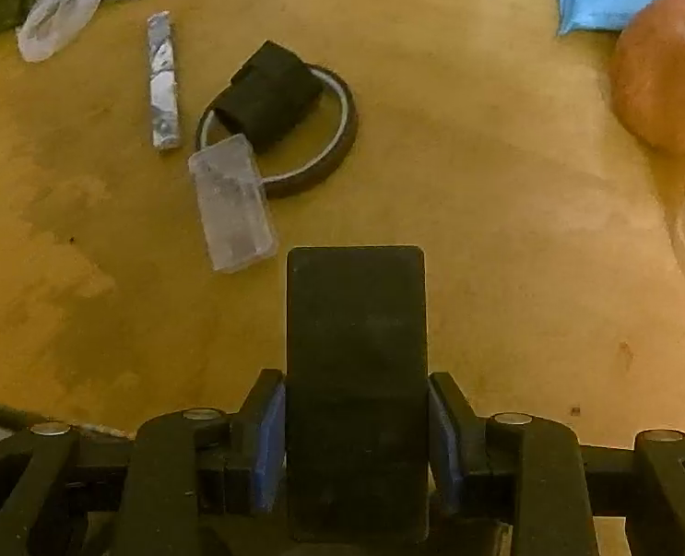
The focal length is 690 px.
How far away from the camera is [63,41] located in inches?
17.94

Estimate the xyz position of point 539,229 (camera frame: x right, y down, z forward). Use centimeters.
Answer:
(9.2, -2.2, 31.2)

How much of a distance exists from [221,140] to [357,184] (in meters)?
0.082

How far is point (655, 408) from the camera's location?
0.264m

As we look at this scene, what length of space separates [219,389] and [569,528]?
0.259 meters

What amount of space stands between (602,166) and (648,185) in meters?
0.025

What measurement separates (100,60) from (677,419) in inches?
16.21

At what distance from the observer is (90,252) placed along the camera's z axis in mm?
367

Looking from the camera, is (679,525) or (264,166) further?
(264,166)

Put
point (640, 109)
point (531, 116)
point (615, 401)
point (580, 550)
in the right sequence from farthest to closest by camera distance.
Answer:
point (531, 116), point (640, 109), point (615, 401), point (580, 550)

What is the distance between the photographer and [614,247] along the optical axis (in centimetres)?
29.9

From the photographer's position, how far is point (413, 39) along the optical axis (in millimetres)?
382

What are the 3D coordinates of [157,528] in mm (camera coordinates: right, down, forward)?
(-20, 27, 68)

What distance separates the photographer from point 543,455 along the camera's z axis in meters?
0.086

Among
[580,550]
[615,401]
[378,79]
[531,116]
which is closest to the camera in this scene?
[580,550]

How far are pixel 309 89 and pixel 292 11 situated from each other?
0.099 m

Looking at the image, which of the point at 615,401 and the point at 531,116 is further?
the point at 531,116

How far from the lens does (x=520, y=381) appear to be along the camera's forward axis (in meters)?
0.283

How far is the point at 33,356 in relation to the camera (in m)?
0.346

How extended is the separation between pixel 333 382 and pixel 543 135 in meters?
0.251

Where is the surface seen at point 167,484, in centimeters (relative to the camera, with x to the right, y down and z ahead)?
(-2.1, 2.5, 7.9)

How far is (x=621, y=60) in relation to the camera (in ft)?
0.965

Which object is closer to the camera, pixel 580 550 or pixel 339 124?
pixel 580 550
